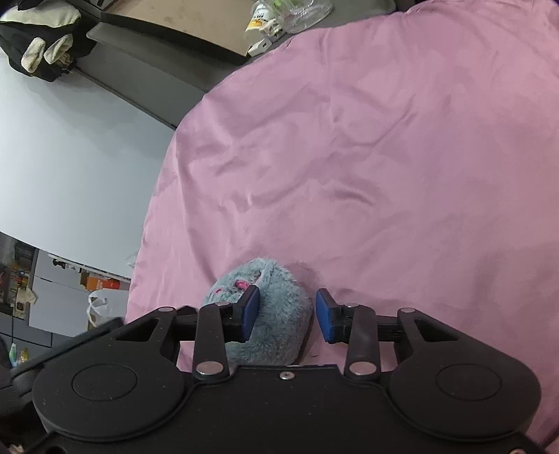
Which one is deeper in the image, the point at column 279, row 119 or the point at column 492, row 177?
The point at column 279, row 119
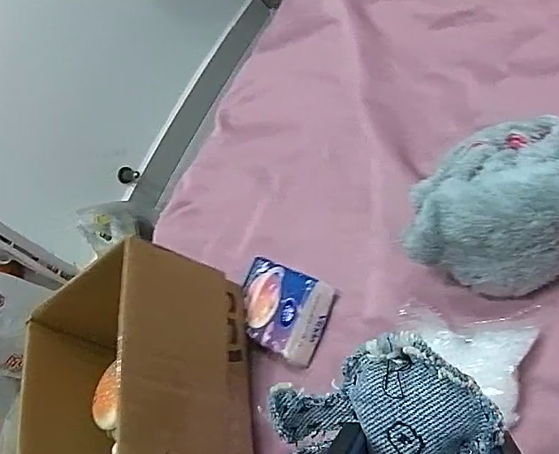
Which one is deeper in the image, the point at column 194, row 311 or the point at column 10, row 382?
The point at column 10, row 382
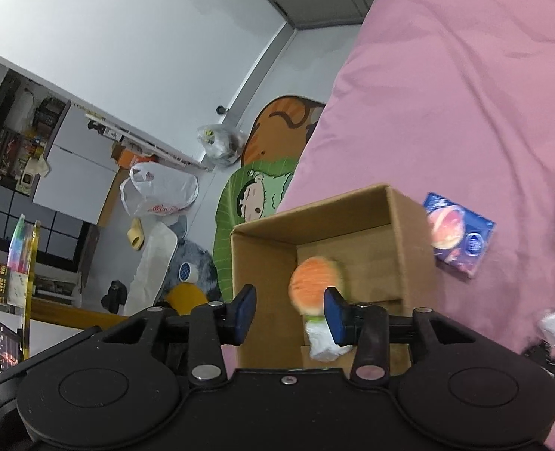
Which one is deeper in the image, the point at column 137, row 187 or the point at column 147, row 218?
The point at column 147, row 218
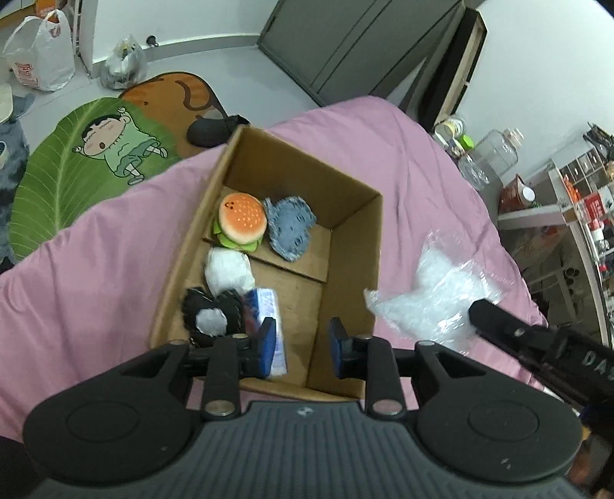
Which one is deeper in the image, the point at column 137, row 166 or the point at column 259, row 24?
The point at column 259, row 24
